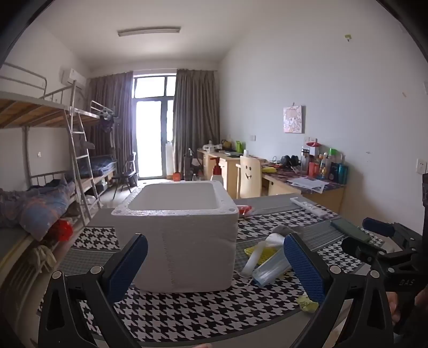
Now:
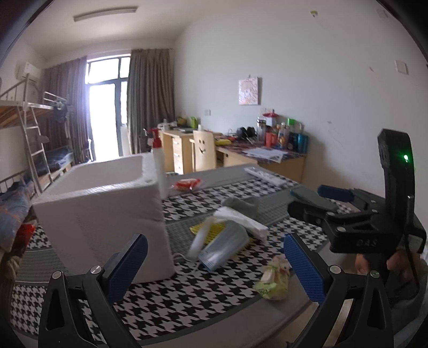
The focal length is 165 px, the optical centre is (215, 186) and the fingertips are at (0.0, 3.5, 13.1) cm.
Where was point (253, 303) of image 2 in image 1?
[294, 314]
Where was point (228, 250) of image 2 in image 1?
[277, 271]
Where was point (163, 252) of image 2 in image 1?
[228, 267]
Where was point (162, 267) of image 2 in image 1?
[223, 279]
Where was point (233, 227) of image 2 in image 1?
[283, 252]
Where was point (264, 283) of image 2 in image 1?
[306, 297]
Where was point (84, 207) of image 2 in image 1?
[172, 225]
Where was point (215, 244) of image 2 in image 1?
[267, 264]
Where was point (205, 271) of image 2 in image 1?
[256, 286]
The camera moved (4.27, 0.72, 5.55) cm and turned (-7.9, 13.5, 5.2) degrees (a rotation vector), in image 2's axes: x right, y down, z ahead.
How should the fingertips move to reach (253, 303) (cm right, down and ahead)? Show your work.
Match in image 1: (294, 314)
Lens distortion: too large to triangulate
Depth by eye ≈ 18.7 cm
Right of the camera ≈ 5.5 cm
Down from the camera ≈ 16.6 cm
Offset = (right, down, depth) - fingertips = (5.5, 16.6, 18.7) - (0.0, 3.5, 13.1) = (5.5, 13.1, 5.6) cm
Between the fingers? no
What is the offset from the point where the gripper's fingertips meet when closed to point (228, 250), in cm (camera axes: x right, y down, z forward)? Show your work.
Match in image 1: (277, 271)
Lens distortion: too large to triangulate
Depth by eye ≈ 25.7 cm
Right of the camera ≈ 2.2 cm
Down from the camera ≈ 10.6 cm
Offset = (right, down, depth) - fingertips = (2.2, 10.6, 25.7) - (0.0, 3.5, 13.1) = (2.2, 7.1, 12.6) cm
Between the fingers? no
